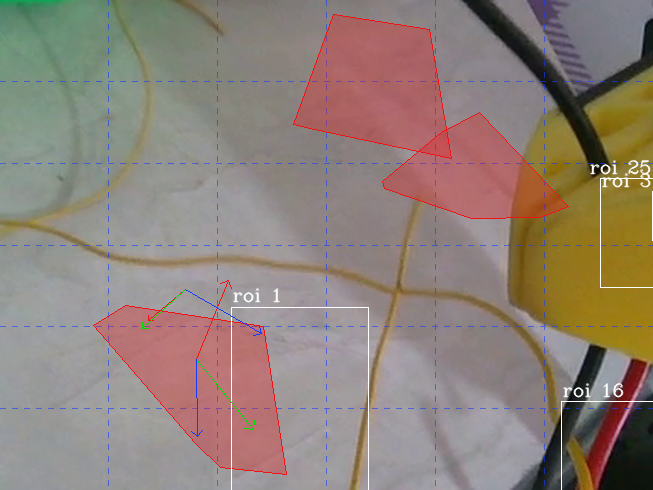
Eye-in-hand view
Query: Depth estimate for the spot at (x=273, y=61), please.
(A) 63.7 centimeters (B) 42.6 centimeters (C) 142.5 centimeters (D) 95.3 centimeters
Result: (B) 42.6 centimeters
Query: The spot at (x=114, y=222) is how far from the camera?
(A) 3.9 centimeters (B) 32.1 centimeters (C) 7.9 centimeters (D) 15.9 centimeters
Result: (B) 32.1 centimeters
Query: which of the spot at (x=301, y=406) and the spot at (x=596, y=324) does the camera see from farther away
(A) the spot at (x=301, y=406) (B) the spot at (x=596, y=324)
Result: (A) the spot at (x=301, y=406)
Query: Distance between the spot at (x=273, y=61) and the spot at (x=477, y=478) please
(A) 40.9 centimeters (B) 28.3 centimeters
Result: (B) 28.3 centimeters
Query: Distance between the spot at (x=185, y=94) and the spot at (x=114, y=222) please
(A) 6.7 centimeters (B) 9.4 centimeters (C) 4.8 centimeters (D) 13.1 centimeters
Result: (B) 9.4 centimeters
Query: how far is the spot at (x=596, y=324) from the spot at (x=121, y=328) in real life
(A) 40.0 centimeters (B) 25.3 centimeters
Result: (B) 25.3 centimeters
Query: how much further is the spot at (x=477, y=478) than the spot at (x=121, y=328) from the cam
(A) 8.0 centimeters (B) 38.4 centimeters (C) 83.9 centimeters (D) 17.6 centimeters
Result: (A) 8.0 centimeters
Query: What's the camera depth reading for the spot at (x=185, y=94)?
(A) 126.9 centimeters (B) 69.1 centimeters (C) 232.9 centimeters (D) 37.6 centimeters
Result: (D) 37.6 centimeters
